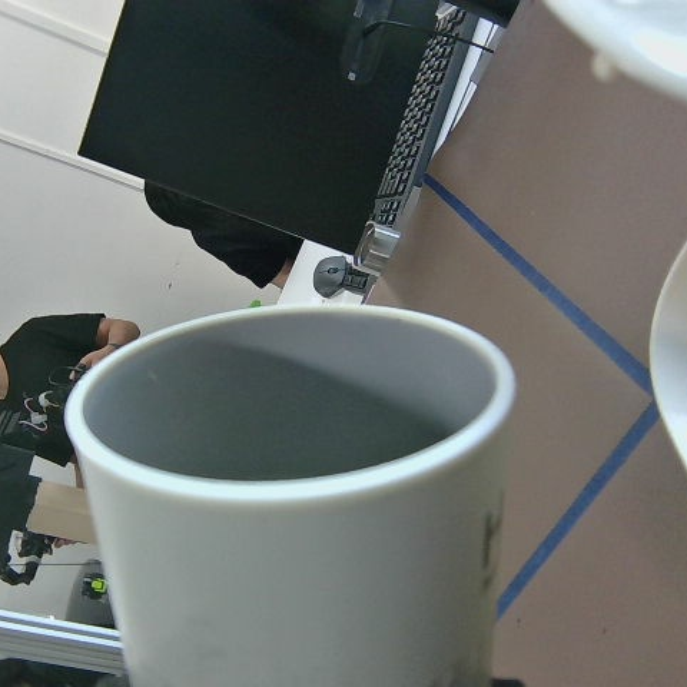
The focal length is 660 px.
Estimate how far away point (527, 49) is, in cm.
57.5
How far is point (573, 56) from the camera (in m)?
0.51
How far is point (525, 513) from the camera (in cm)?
41.6
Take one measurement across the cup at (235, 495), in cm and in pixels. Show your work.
Physical size ≈ 6.4 cm
Edges: (88, 495), (501, 495)
Size in pixels = 501 - 88 = 413 px
